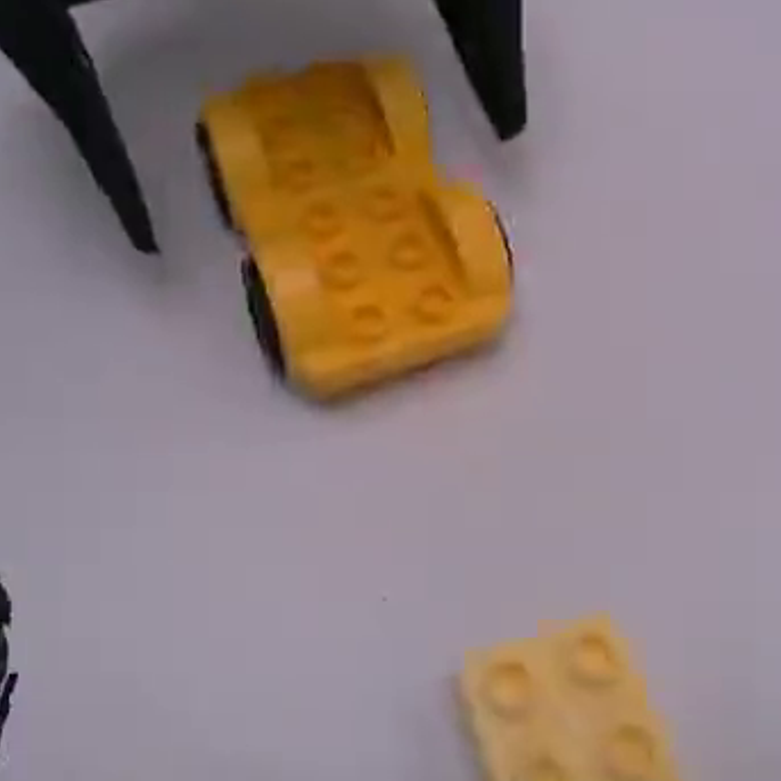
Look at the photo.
Give the sideways, vertical and forward/back distances from the fingertips to the block at x=572, y=738. [cm] Just the number. Count right and up and forward as positive.
(+2.4, -6.7, +3.5)
